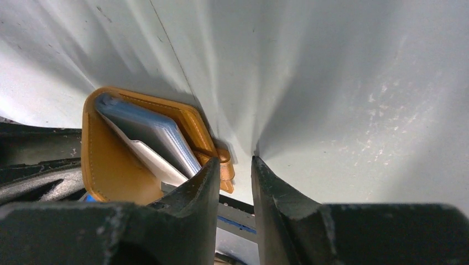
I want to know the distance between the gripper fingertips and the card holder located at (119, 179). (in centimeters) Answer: 7
